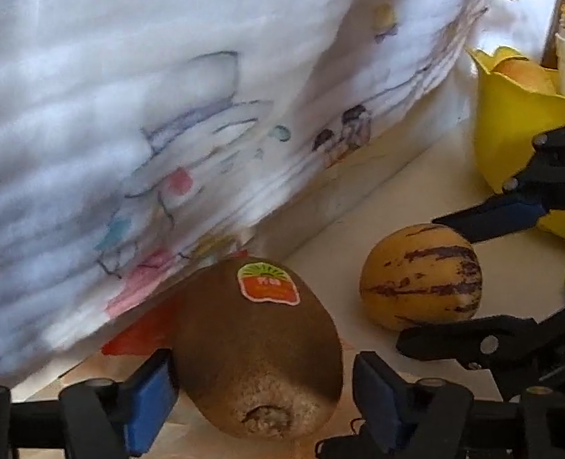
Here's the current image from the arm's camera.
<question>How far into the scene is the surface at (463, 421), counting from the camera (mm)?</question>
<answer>82</answer>
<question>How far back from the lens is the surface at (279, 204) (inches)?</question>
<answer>6.5</answer>
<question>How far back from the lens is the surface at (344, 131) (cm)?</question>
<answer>18.7</answer>
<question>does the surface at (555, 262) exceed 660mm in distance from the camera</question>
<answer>No.</answer>
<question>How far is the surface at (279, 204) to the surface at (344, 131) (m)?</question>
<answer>0.044</answer>
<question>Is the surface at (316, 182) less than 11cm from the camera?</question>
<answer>No.</answer>
